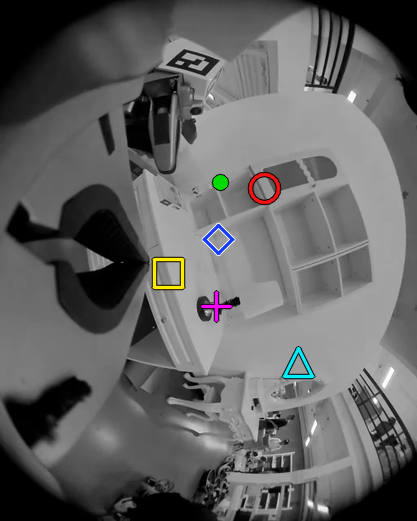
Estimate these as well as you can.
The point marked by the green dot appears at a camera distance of 30 inches.
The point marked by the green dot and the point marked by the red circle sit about 12 inches from each other.
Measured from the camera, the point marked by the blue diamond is 40 inches away.
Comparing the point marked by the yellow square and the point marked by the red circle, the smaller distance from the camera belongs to the point marked by the yellow square.
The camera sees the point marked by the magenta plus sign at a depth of 23 inches.
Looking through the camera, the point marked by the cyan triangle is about 33 inches away.
